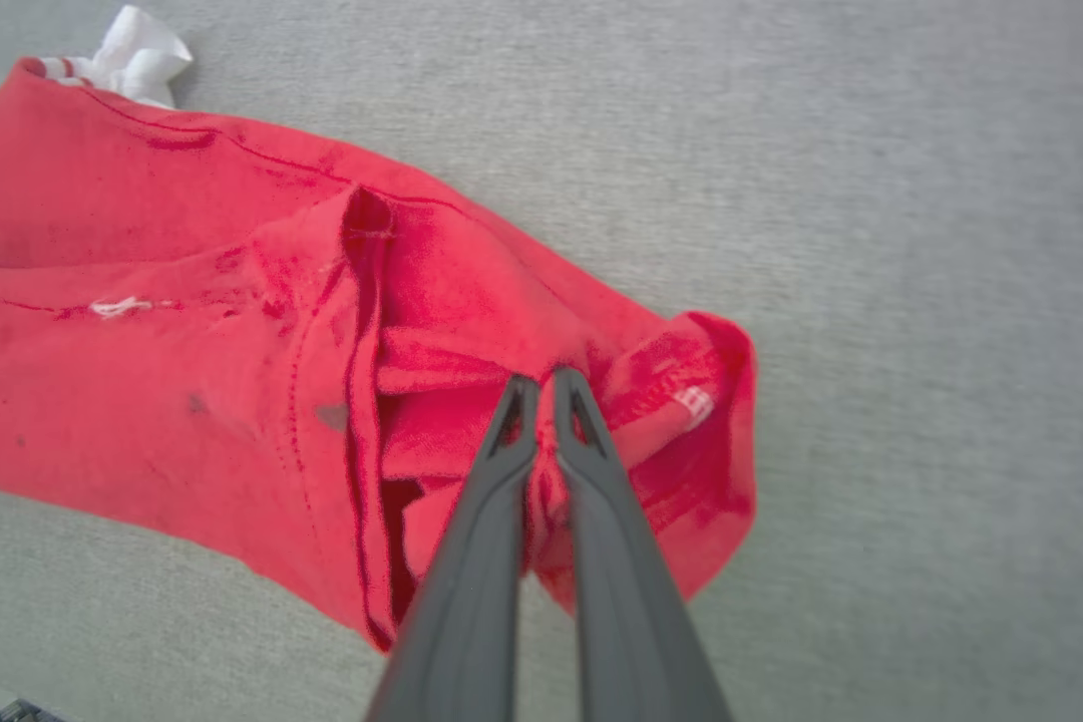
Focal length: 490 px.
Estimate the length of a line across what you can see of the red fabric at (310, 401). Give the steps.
Actual span ≈ 12.9 cm
Endpoints: (246, 562), (405, 166)
Span in the image = √((405 − 246)² + (562 − 166)²) = 427 px
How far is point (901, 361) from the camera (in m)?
0.130
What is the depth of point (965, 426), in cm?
12.4
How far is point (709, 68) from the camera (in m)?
0.160
